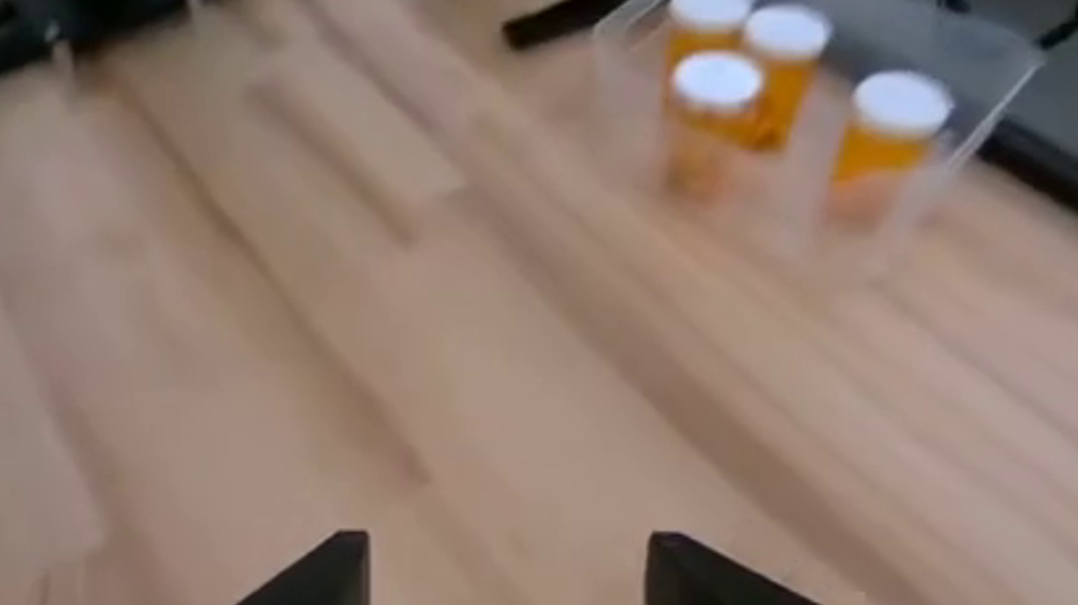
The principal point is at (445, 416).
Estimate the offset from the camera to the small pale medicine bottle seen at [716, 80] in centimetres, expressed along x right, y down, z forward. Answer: (15.2, -18.3, 46.0)
